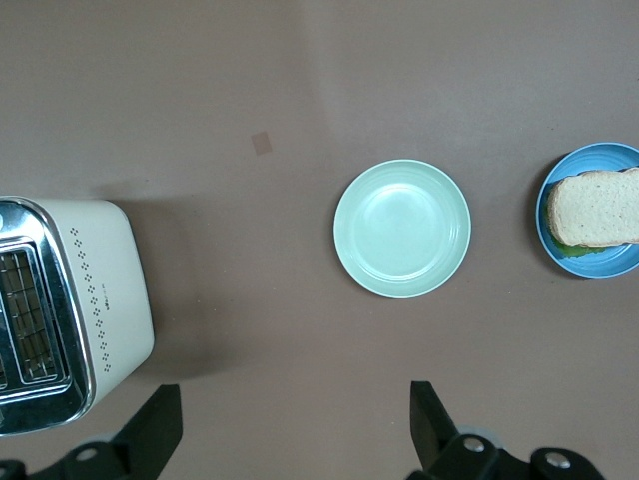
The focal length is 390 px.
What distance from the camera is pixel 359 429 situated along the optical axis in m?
0.616

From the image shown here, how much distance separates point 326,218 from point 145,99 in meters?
0.315

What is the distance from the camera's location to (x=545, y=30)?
0.561 metres

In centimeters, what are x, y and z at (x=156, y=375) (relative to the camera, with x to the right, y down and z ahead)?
(-25.9, 20.4, 59.8)

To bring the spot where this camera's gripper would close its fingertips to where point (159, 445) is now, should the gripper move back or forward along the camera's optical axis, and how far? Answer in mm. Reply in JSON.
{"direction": "back", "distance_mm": 36}

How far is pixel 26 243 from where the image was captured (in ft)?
1.282

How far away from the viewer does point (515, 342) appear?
0.606m

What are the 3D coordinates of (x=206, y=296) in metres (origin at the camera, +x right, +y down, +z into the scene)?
(-0.177, 0.080, 0.588)

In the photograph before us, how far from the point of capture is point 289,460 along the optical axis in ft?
2.031

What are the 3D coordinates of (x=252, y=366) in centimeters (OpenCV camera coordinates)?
(-11.0, 19.0, 60.1)

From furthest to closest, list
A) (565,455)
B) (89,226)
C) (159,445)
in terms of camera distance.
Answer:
1. (89,226)
2. (159,445)
3. (565,455)

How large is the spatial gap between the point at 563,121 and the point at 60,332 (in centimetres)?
71.4

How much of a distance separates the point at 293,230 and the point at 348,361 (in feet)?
0.727

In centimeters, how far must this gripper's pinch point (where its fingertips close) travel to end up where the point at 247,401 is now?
49.2

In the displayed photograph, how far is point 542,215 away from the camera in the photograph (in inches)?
22.56

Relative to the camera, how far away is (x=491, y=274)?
59.4cm

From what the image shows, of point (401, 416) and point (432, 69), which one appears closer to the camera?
point (432, 69)

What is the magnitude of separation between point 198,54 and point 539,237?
1.849ft

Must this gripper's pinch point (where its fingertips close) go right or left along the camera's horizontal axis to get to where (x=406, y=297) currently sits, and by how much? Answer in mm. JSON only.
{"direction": "right", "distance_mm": 133}

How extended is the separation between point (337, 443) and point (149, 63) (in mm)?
644

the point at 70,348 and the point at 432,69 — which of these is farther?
the point at 432,69

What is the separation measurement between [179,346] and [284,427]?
0.209m

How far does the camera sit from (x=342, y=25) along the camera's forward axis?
1.814ft

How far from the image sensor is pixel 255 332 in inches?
23.44

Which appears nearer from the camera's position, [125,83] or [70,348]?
[70,348]

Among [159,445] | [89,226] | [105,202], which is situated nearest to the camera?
[159,445]

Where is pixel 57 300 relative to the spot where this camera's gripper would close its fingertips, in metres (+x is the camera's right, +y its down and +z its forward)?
(-0.265, -0.004, 0.234)
